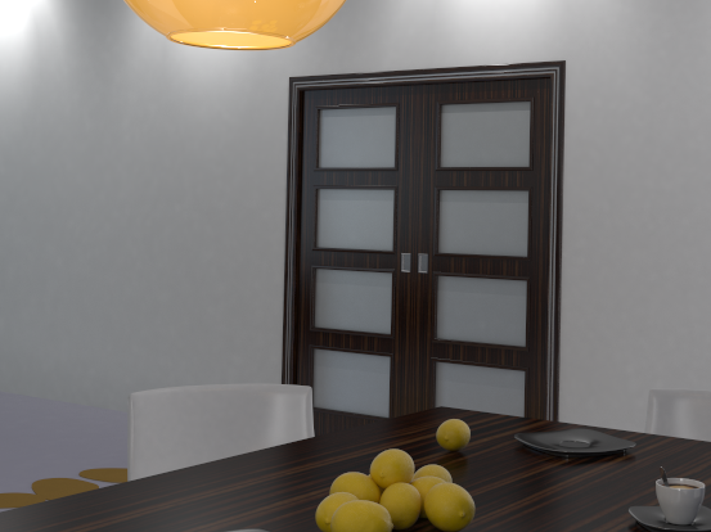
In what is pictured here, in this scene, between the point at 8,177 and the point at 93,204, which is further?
the point at 8,177

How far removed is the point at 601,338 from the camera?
5407 millimetres

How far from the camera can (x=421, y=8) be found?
235 inches

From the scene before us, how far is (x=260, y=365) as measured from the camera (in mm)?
6716

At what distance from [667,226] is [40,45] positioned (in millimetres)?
4669

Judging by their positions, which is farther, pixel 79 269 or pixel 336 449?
pixel 79 269

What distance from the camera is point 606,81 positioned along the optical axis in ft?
17.5

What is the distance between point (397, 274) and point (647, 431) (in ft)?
9.72

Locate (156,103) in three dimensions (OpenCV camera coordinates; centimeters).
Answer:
(-125, -102, 720)

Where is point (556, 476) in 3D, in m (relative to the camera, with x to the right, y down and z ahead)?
(0.40, 0.42, 2.27)

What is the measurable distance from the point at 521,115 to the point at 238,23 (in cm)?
435

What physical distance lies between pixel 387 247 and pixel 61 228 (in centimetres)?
264

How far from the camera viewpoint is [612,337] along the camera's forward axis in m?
5.37

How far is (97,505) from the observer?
2.03 metres

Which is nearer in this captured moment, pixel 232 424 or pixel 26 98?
pixel 232 424

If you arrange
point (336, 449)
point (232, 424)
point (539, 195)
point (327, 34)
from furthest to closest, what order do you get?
point (327, 34) > point (539, 195) > point (232, 424) > point (336, 449)

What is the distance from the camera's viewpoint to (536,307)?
18.5 ft

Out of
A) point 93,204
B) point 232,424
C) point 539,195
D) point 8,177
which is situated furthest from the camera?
point 8,177

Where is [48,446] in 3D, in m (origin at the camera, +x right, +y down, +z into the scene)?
(-1.64, 0.96, 6.34)

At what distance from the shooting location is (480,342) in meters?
5.86

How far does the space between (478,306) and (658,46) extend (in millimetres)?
1603

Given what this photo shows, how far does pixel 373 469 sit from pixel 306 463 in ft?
1.51

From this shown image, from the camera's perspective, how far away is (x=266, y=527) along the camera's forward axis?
6.23 feet
